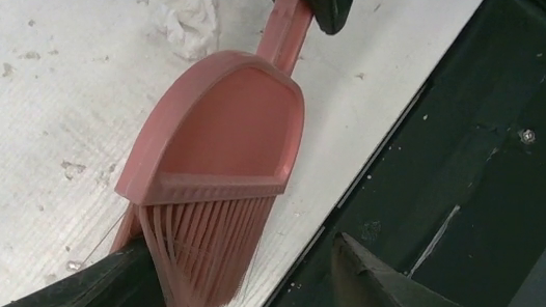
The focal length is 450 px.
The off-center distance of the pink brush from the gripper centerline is 0.5 in left.
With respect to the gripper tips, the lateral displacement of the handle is 0.5 in right.
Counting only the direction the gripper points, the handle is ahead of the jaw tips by 2.5 in.
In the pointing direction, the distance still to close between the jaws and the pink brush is 0.8 in.
